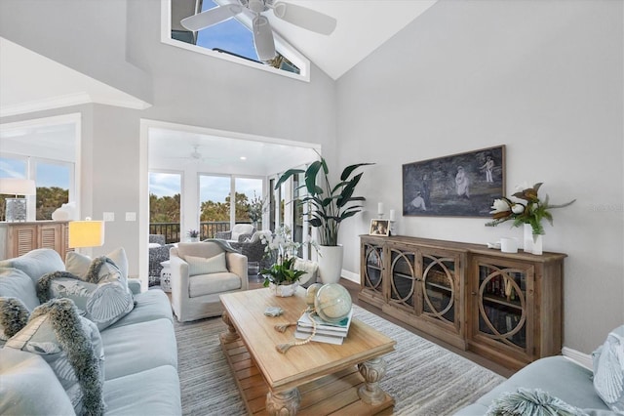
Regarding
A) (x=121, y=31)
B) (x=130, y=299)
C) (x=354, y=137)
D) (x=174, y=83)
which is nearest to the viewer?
(x=130, y=299)

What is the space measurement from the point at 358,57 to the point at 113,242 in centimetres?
442

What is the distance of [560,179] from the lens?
86.7 inches

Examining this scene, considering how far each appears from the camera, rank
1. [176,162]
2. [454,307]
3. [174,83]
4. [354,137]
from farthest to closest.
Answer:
[176,162], [354,137], [174,83], [454,307]

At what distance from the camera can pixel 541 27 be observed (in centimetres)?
231

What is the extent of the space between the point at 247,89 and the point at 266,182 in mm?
4194

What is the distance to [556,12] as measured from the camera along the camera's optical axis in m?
2.22

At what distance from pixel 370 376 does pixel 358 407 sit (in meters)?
0.19

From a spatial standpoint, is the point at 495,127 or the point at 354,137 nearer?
the point at 495,127

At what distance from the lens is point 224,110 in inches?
155

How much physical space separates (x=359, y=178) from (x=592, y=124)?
2.42 metres

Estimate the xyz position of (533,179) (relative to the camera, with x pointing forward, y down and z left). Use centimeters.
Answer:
(235, -25, -194)

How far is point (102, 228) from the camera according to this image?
257 cm

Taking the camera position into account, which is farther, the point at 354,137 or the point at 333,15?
the point at 354,137

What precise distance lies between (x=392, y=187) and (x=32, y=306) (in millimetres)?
3650

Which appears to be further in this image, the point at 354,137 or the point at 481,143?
the point at 354,137

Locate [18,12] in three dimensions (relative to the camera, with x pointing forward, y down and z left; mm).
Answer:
(2027, -1477, 2221)

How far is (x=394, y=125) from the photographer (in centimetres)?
378

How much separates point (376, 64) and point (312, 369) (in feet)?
13.7

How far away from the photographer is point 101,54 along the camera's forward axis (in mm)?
2748

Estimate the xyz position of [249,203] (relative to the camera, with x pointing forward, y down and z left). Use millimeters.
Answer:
(8039, -131, 1884)

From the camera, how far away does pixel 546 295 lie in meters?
2.00

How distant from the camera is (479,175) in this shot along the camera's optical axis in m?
2.73
